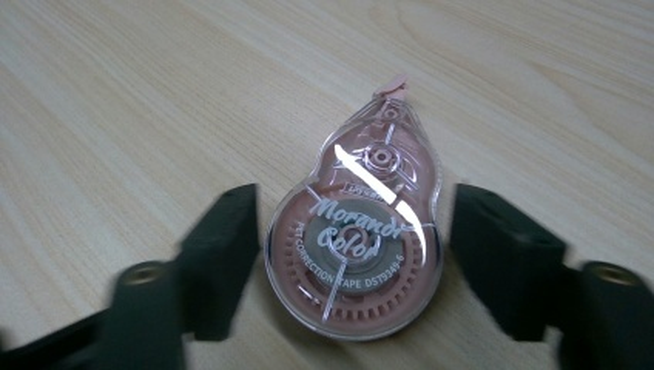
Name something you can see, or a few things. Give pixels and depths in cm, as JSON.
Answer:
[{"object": "pink correction tape dispenser", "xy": [363, 238], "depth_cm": 8.5}]

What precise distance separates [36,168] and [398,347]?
0.150 m

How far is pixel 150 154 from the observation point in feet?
0.435

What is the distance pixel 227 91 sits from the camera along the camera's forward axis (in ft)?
0.479

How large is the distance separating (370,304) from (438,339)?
0.108 ft

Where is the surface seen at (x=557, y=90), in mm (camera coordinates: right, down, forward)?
(97, -40, 140)

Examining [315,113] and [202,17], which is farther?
[202,17]

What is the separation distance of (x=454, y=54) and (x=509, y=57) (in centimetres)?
2.4

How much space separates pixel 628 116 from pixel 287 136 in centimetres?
13.6

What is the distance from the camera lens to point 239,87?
147mm

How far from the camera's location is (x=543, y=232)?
0.068 meters

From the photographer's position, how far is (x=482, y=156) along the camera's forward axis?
127 millimetres

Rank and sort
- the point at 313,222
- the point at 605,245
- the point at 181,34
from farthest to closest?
the point at 181,34
the point at 605,245
the point at 313,222

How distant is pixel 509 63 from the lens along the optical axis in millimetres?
147

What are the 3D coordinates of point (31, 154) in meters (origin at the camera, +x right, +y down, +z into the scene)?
(-0.119, -0.012, 0.135)

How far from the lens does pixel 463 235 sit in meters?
0.083

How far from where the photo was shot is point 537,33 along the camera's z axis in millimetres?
155

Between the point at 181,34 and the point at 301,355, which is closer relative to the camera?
the point at 301,355
